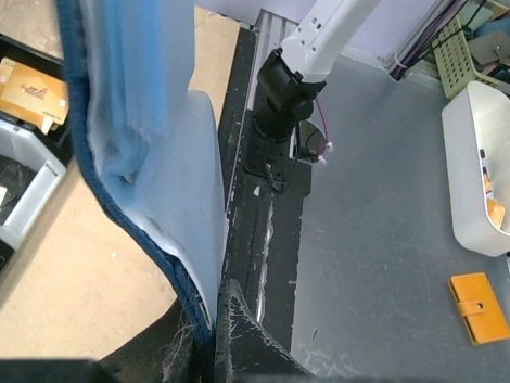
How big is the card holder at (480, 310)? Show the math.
Real size ≈ 10.6 cm
Edge pixels: (464, 275), (493, 341)
Size in the image = sqrt((493 - 464)^2 + (341 - 275)^2) = 72 px
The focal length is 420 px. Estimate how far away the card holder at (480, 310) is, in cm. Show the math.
Depth = focal length * real size / size in the image = 420 * 10.6 / 72 = 61.8 cm
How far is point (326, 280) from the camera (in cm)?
60.6
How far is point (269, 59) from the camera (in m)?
0.581
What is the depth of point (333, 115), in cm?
76.9
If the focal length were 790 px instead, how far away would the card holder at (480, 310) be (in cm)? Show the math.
Depth = focal length * real size / size in the image = 790 * 10.6 / 72 = 116.3 cm
